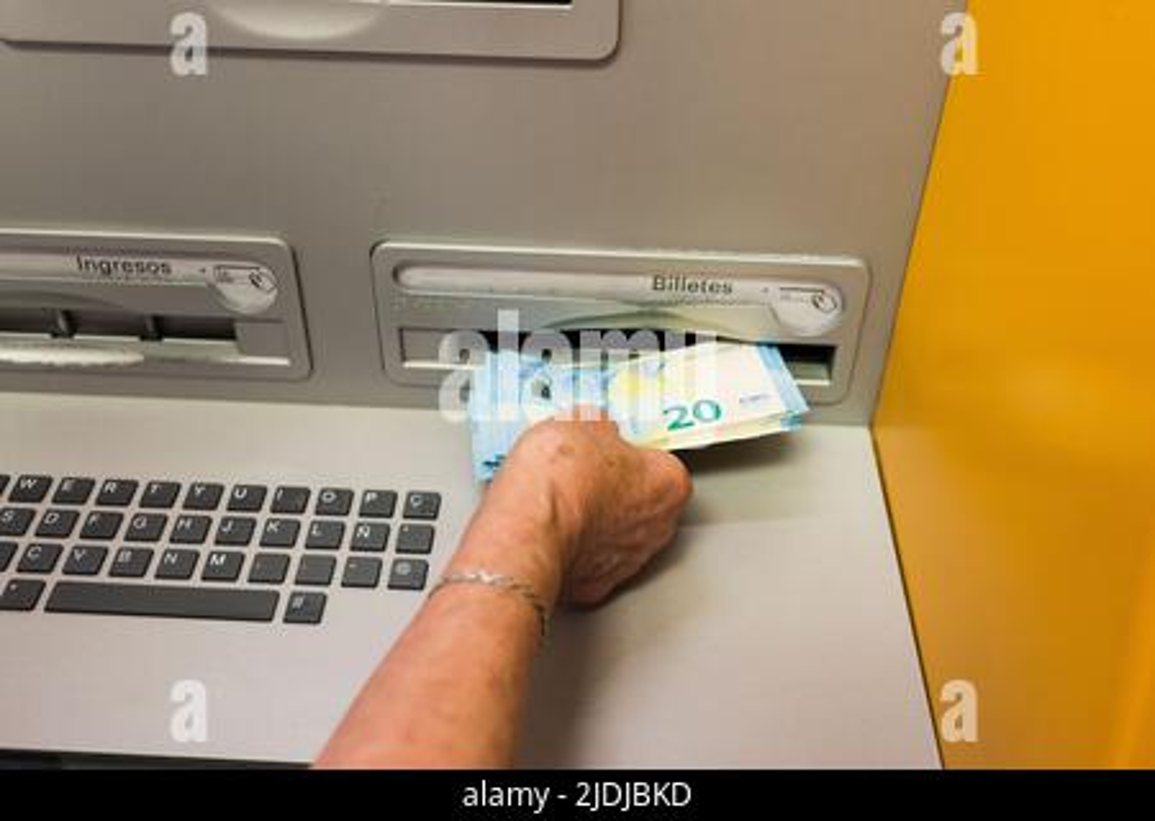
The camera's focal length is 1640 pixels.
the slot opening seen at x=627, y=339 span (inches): 7.9
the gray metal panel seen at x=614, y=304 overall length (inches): 8.6
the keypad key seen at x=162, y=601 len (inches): 3.7
